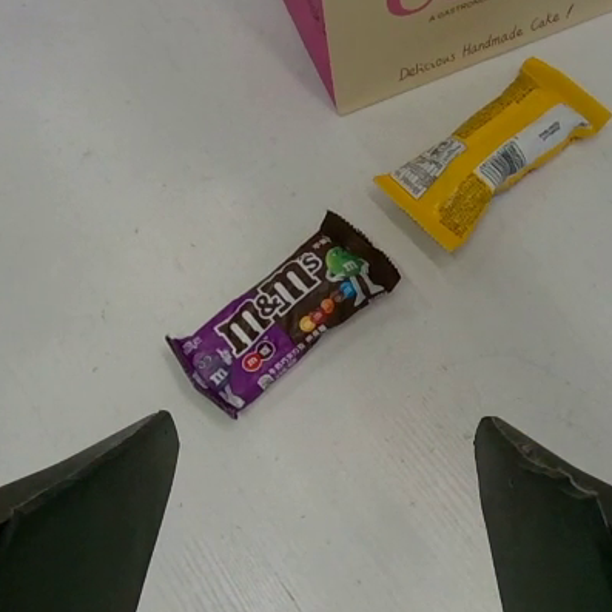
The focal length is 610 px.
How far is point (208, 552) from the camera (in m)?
0.326
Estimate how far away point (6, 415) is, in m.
0.349
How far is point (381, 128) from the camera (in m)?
0.384
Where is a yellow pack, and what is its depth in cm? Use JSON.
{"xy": [444, 188], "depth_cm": 34.8}
